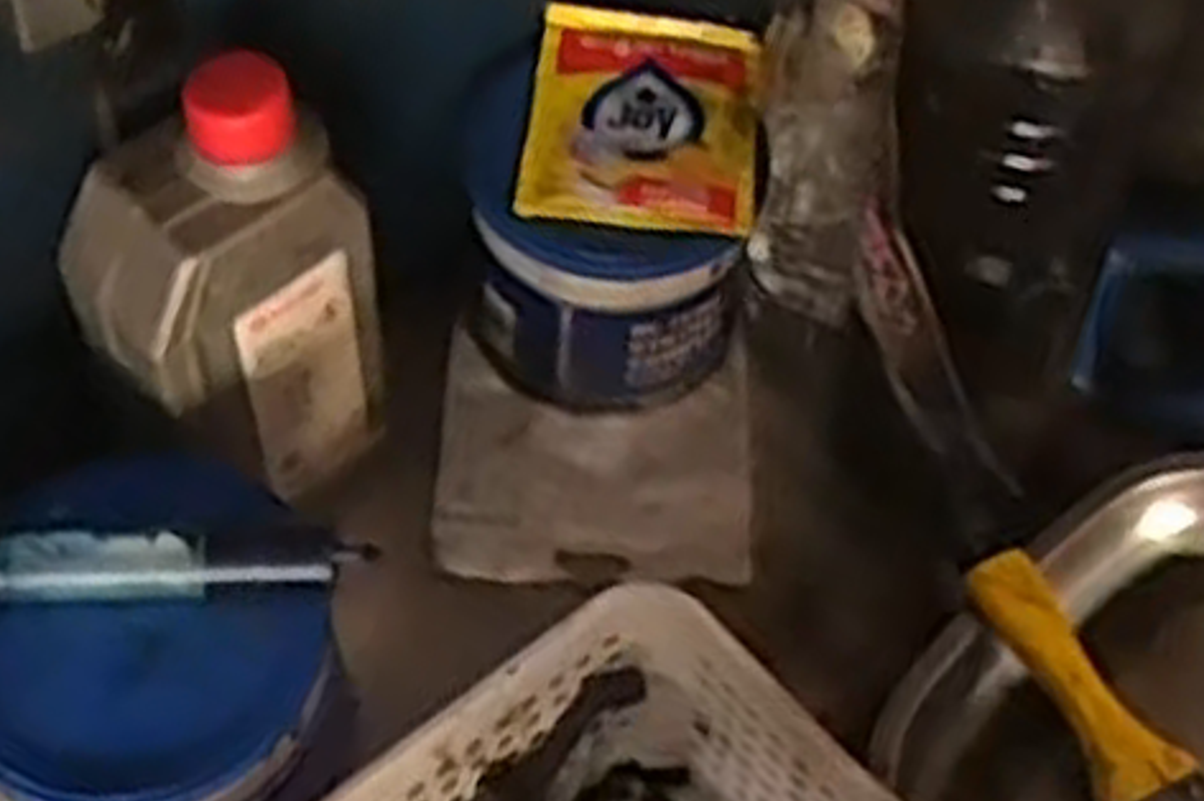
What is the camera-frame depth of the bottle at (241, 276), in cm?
55.2
